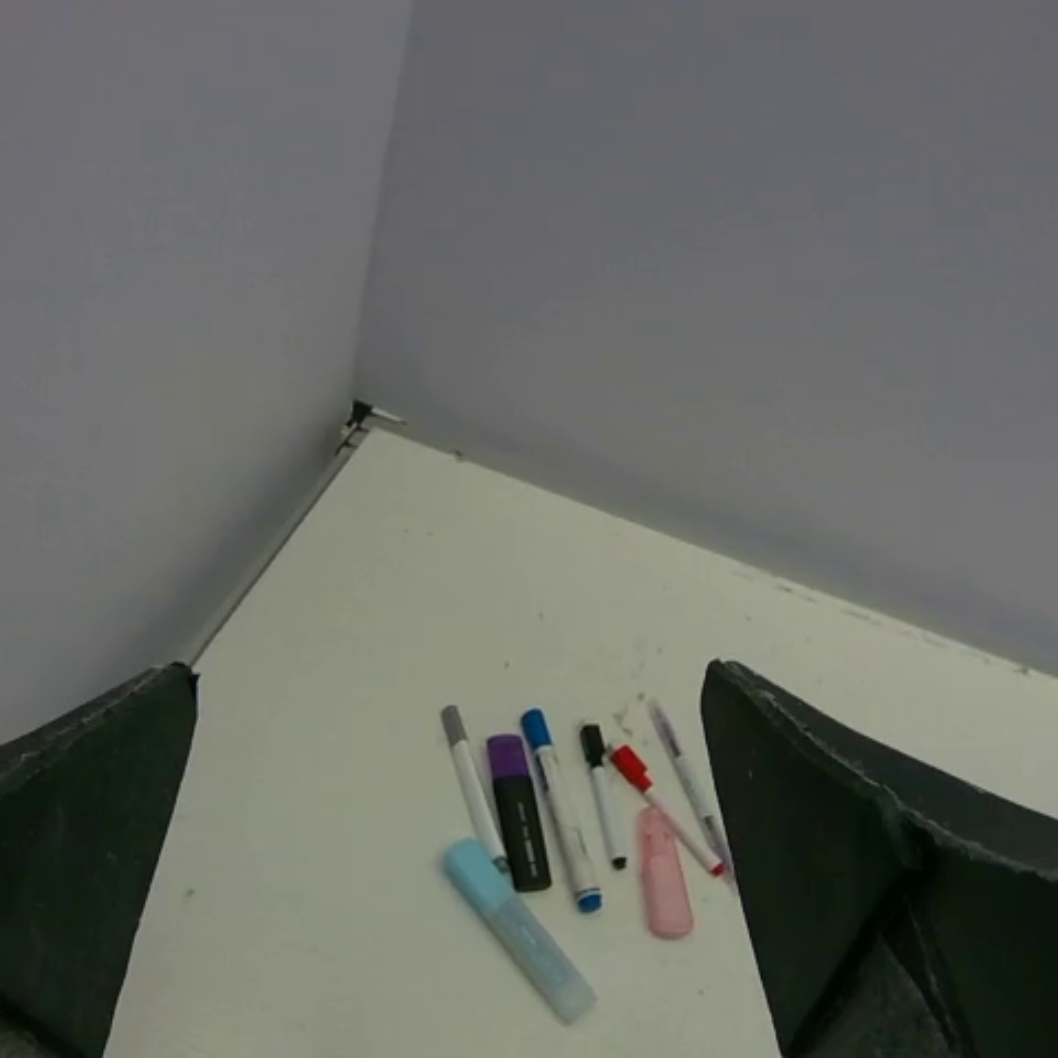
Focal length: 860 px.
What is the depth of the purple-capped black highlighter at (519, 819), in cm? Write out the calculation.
Physical size ≈ 10.4 cm
Edge pixels: (502, 734), (533, 888)
Size in the image = sqrt((533 - 502)^2 + (888 - 734)^2) = 157 px
Depth = focal length * physical size / size in the image = 860 * 10.4 / 157 = 57.0 cm
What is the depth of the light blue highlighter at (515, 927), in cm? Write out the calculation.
Physical size ≈ 11.7 cm
Edge pixels: (452, 845), (581, 1013)
Size in the image = sqrt((581 - 452)^2 + (1013 - 845)^2) = 212 px
Depth = focal length * physical size / size in the image = 860 * 11.7 / 212 = 47.5 cm
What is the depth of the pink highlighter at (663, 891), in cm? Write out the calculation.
Physical size ≈ 8.2 cm
Edge pixels: (648, 810), (673, 937)
Size in the image = sqrt((673 - 648)^2 + (937 - 810)^2) = 129 px
Depth = focal length * physical size / size in the image = 860 * 8.2 / 129 = 54.7 cm
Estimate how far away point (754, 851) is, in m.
0.12
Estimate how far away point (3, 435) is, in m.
0.39
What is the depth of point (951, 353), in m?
0.69
